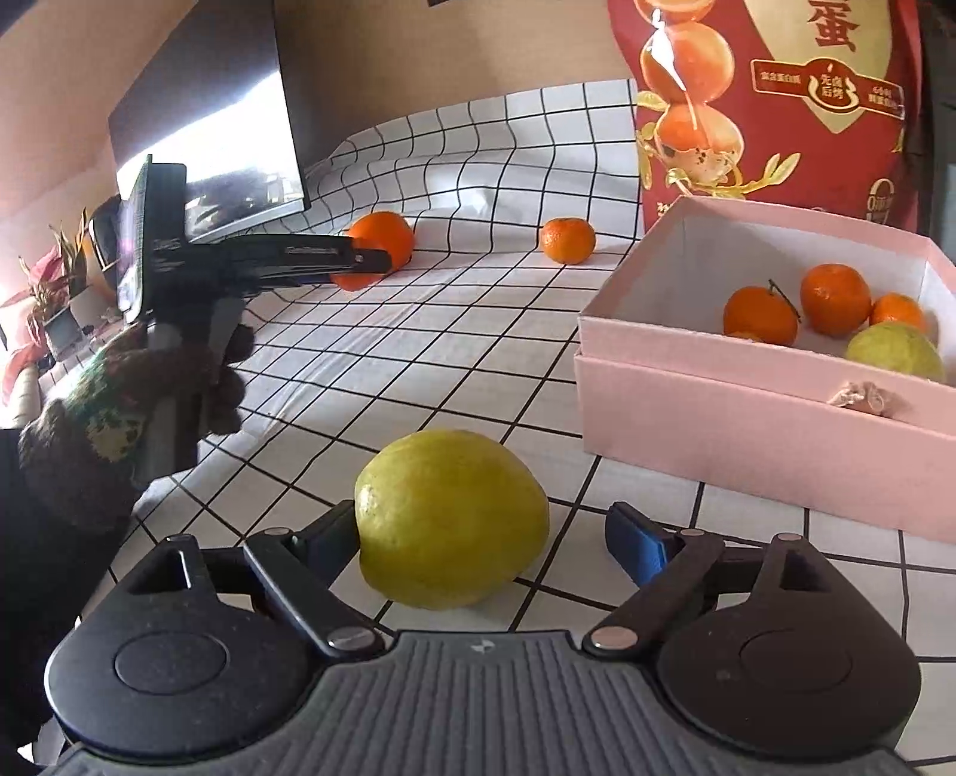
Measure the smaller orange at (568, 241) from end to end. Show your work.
Physical size: about 4.8 cm
Edges: (539, 241), (596, 241)
Size in pixels = 596 - 539 = 57 px
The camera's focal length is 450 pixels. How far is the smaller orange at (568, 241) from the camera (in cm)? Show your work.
Depth = focal length * physical size / size in pixels = 450 * 4.8 / 57 = 37.9 cm
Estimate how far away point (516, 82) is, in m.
0.39
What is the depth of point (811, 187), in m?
0.22
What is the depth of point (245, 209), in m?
0.51
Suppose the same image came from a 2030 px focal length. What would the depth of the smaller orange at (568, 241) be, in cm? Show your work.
Depth = focal length * physical size / size in pixels = 2030 * 4.8 / 57 = 170.9 cm
